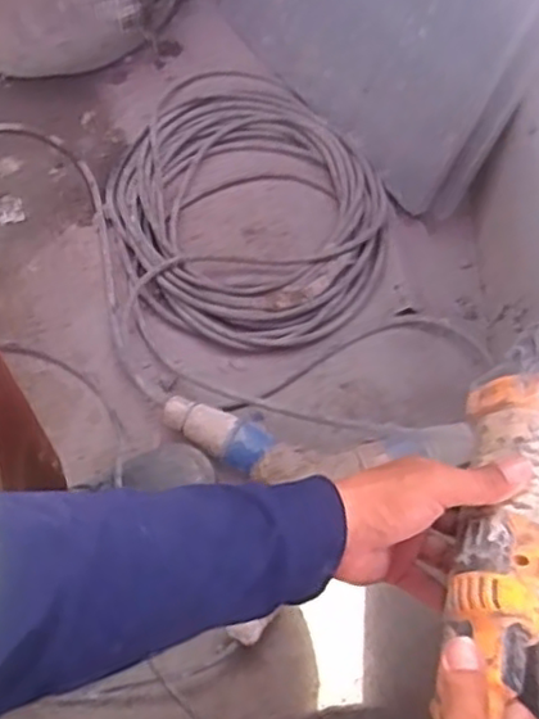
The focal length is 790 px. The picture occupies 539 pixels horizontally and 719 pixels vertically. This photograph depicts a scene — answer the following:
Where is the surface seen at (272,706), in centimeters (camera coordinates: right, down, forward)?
(0.1, 32.7, 74.3)

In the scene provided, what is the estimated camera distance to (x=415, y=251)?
0.985m

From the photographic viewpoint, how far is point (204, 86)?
43.75 inches

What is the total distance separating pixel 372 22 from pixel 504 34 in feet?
0.622

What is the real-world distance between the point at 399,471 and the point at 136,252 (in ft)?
1.716

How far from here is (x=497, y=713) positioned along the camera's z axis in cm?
46.3

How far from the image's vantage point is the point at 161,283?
923mm

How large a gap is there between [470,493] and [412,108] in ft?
1.962

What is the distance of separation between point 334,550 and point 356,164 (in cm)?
65.1

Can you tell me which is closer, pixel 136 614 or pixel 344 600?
pixel 136 614

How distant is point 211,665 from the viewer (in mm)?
737

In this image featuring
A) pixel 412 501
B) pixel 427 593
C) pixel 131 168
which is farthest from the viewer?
pixel 131 168

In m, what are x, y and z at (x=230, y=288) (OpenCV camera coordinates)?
(-0.050, -0.086, 0.944)

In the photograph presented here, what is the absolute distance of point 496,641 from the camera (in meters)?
0.485

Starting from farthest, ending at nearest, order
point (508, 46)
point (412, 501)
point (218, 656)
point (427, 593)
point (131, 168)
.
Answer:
point (131, 168) → point (508, 46) → point (218, 656) → point (427, 593) → point (412, 501)

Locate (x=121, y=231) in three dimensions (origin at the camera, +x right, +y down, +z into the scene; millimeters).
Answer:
(-189, -161, 976)

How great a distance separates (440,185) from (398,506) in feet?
1.847

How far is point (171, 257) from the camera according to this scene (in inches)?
36.31

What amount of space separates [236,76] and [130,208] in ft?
0.939

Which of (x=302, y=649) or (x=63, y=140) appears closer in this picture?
(x=302, y=649)

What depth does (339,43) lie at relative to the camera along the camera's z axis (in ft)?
3.335

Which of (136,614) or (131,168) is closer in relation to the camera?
(136,614)

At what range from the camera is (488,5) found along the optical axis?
82.9cm
